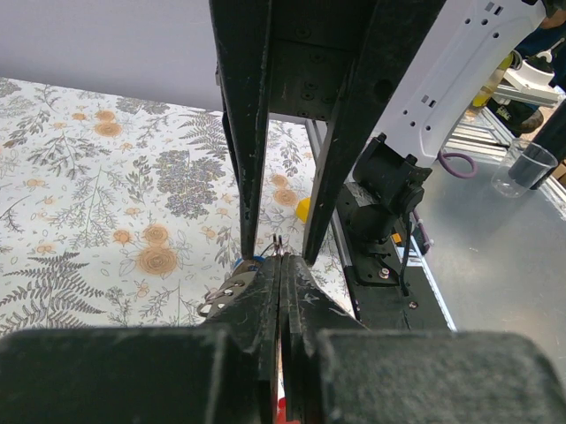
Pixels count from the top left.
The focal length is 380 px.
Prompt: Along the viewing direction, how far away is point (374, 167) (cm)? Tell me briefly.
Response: 46.9 cm or so.

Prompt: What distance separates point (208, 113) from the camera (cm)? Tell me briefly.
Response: Somewhere near 71.2 cm.

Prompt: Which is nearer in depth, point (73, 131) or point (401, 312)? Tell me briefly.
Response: Point (401, 312) is closer.

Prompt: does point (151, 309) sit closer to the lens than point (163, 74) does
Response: Yes.

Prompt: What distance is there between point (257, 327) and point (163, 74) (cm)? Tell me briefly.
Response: Somewhere around 71.7 cm.

